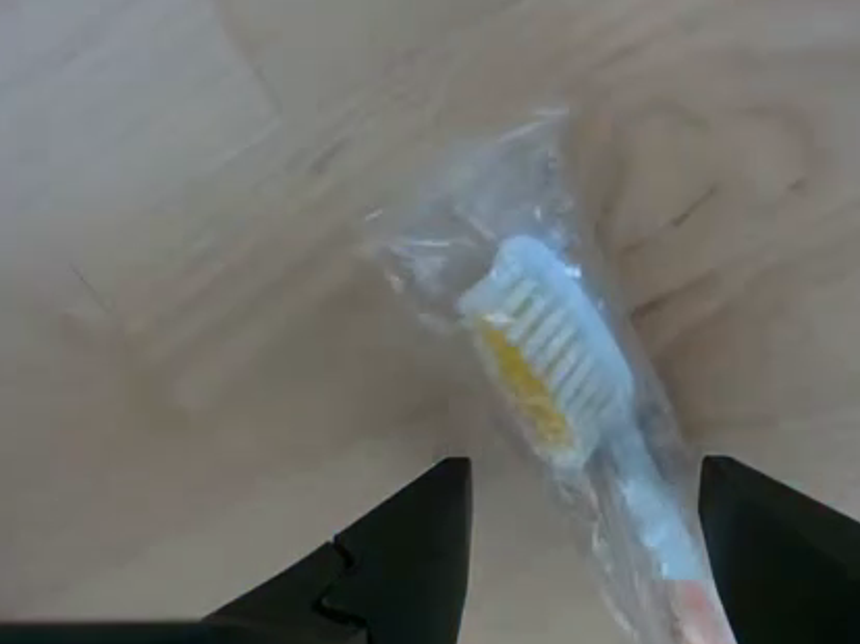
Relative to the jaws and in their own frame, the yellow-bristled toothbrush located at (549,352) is 6 millimeters to the left, 22 millimeters up and 1 millimeter back.
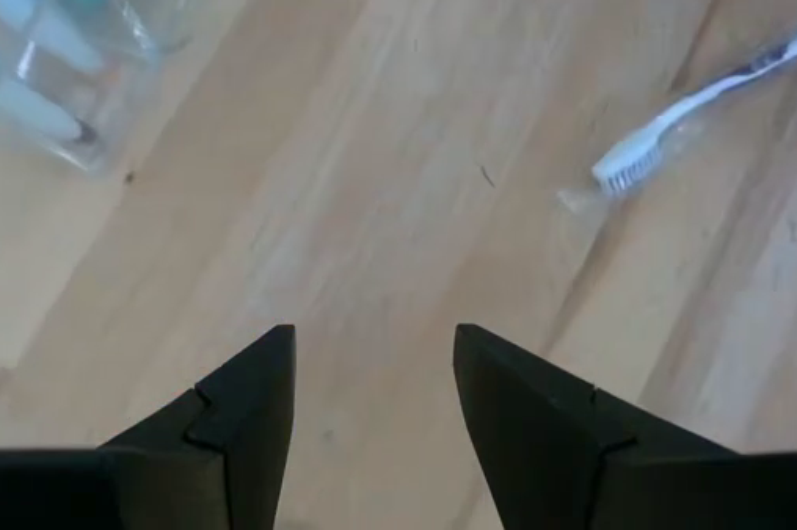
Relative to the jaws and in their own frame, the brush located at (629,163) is 117 millimeters to the right, 18 millimeters up and 116 millimeters forward.
